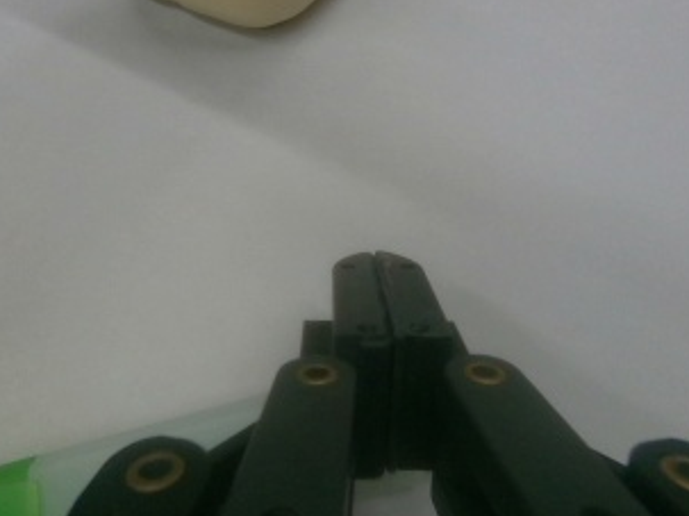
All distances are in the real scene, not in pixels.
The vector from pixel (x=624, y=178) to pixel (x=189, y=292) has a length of 12.9cm.
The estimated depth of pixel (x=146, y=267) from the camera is 13.2cm.
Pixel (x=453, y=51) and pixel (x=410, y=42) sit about 1.6cm from each other.
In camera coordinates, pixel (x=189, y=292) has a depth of 12.8cm.
